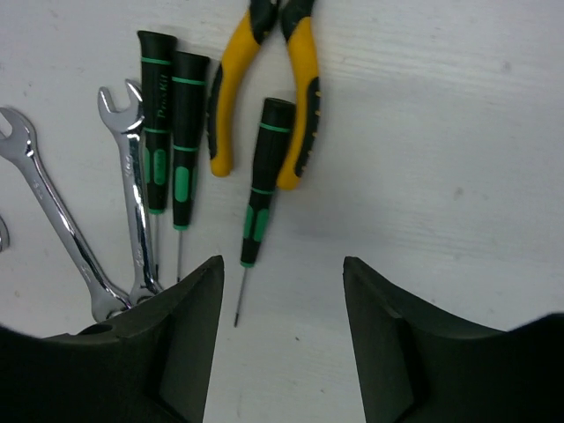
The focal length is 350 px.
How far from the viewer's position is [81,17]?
0.184 meters

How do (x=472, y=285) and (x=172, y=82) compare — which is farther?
(x=472, y=285)

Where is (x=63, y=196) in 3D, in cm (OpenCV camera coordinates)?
(-14.1, -1.1, 21.7)

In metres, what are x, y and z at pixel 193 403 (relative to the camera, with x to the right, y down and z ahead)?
(-0.028, 0.057, 0.103)

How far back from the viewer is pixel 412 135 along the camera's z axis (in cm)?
18.2

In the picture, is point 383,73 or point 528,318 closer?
point 383,73

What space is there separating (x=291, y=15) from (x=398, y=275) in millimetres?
152

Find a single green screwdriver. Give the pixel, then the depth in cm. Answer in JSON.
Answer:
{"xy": [260, 189], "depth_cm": 18.9}

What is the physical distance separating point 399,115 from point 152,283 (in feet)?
0.600

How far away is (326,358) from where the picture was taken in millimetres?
230

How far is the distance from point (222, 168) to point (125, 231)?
0.083 meters

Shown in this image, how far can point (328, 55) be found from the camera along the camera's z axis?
175mm

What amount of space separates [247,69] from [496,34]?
0.122 meters

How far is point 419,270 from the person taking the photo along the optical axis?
203 millimetres

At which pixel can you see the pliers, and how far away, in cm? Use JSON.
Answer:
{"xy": [304, 66], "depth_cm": 16.6}

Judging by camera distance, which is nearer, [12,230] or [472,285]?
[472,285]

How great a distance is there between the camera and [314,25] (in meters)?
0.172

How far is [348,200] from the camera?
0.644 ft

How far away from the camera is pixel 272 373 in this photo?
23.9 centimetres
